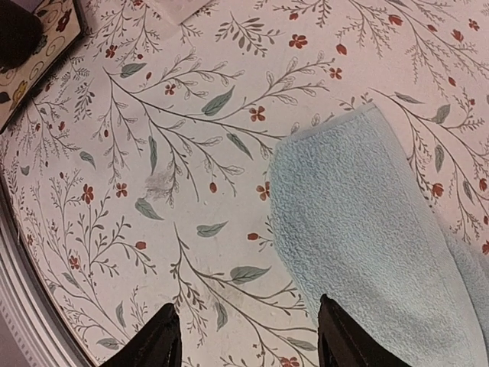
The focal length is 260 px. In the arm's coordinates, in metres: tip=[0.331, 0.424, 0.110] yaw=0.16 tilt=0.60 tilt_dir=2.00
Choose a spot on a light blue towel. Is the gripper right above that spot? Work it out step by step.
Light blue towel: pixel (361, 240)
Where the gripper would land: (272, 267)
Error right in the image ≈ 0.069 m
Error up in the image ≈ 0.017 m
Image right, in the arm's axes = (cos(yaw), sin(yaw)) = (cos(0.16), sin(0.16)) = (0.987, 0.159)
Image up, in the arm's axes = (-sin(yaw), cos(yaw)) = (-0.159, 0.987)
Move = error right × image right + error up × image up = 0.069 × (0.987, 0.159) + 0.017 × (-0.159, 0.987) = (0.065, 0.028) m
Target = tip + move = (0.331, 0.424) + (0.065, 0.028) = (0.396, 0.452) m
Length of the move = √(0.065² + 0.028²) = 0.071 m
Lined up (within 0.02 m)? 0.071 ≥ 0.02, so no
